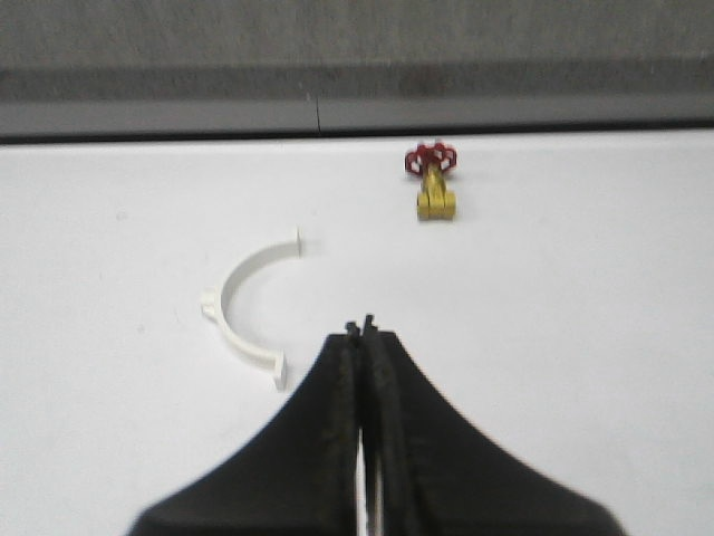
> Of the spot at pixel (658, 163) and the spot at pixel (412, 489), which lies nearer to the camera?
spot at pixel (412, 489)
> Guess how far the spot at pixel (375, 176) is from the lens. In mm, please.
556
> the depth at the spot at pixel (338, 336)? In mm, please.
126
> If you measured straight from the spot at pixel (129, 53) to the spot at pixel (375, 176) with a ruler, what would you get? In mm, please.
271
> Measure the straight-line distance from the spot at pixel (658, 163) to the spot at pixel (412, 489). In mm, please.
584
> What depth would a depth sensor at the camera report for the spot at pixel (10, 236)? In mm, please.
508
